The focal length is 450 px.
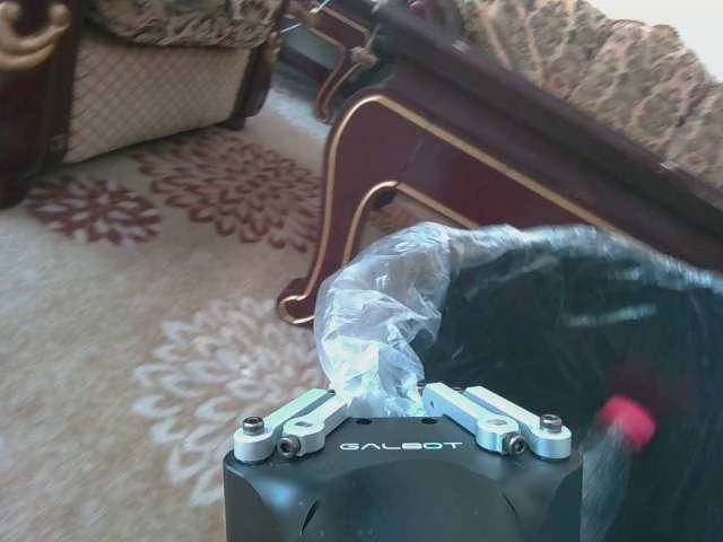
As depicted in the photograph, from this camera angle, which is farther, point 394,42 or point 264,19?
point 264,19

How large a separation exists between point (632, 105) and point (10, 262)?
7.816 feet

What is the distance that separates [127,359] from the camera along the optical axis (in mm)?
580

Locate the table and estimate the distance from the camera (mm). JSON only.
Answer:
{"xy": [451, 169], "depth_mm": 612}

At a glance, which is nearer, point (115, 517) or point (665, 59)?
point (115, 517)

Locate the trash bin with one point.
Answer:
[541, 340]

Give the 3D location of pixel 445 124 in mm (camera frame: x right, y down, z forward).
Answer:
(109, -202, 586)

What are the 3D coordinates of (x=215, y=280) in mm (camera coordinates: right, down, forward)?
(-261, 5, 784)

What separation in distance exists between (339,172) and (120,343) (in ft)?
1.257

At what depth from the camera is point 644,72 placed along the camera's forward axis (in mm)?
2007

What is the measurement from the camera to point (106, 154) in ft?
3.090

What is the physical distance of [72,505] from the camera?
42.7 centimetres

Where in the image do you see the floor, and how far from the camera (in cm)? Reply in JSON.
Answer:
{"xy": [134, 329], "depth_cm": 62.5}

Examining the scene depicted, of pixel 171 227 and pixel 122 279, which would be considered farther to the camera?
pixel 171 227

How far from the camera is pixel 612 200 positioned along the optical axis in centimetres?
58.1

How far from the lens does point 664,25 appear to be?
2060mm

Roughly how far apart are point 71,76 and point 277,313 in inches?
19.26

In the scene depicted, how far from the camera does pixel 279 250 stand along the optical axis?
0.962m

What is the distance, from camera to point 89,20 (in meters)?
0.665

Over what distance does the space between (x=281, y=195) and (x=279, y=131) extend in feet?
1.667
